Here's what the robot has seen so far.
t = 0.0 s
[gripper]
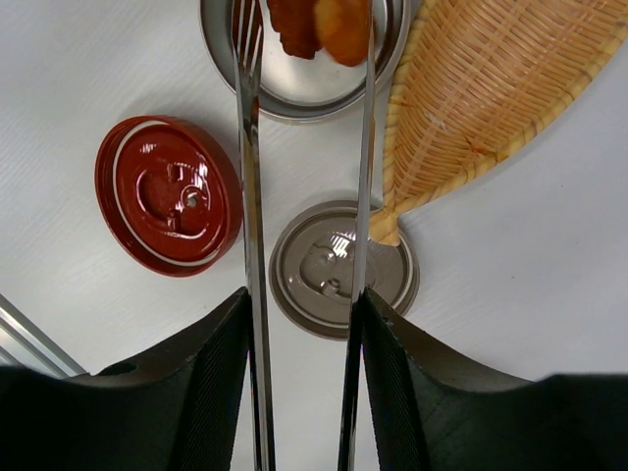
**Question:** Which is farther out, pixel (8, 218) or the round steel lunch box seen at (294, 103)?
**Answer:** Between pixel (8, 218) and the round steel lunch box seen at (294, 103), the object deeper in the scene is pixel (8, 218).

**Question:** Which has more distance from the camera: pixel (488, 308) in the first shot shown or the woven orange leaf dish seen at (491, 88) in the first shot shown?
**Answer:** Of the two, the woven orange leaf dish seen at (491, 88) in the first shot shown and pixel (488, 308) in the first shot shown, the farther is pixel (488, 308) in the first shot shown.

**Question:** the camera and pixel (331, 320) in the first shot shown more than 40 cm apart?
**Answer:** no

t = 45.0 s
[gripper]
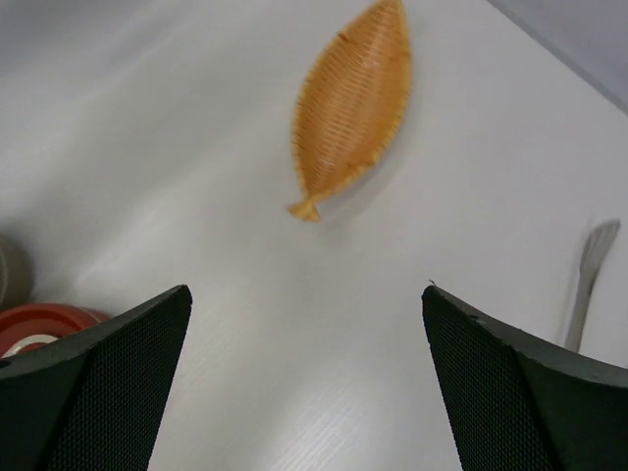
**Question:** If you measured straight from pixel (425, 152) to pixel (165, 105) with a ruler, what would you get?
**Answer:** The real-world distance between pixel (425, 152) and pixel (165, 105) is approximately 28.2 cm.

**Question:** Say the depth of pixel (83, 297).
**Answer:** Pixel (83, 297) sits 36.2 cm from the camera.

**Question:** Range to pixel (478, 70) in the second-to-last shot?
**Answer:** Along the camera's viewing axis, pixel (478, 70) in the second-to-last shot is 24.4 cm out.

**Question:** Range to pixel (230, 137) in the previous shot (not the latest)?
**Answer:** Along the camera's viewing axis, pixel (230, 137) in the previous shot (not the latest) is 28.1 cm out.

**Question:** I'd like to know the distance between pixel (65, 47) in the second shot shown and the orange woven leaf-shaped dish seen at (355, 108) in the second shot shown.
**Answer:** Taking depth into account, pixel (65, 47) in the second shot shown and the orange woven leaf-shaped dish seen at (355, 108) in the second shot shown are 32.6 cm apart.

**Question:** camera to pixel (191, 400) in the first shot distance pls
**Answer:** The camera sees pixel (191, 400) in the first shot at a depth of 7.1 cm.

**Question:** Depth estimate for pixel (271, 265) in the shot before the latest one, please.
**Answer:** Looking through the camera, pixel (271, 265) in the shot before the latest one is about 30.7 cm away.

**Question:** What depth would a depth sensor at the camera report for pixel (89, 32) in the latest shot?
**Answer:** The z-distance from the camera to pixel (89, 32) in the latest shot is 42.3 cm.

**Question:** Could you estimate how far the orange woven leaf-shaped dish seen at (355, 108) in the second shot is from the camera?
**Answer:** The camera is separated from the orange woven leaf-shaped dish seen at (355, 108) in the second shot by 40.8 cm.

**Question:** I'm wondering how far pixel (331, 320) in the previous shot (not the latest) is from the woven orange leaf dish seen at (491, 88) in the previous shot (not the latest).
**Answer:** From the woven orange leaf dish seen at (491, 88) in the previous shot (not the latest) to pixel (331, 320) in the previous shot (not the latest) it is 20.8 cm.

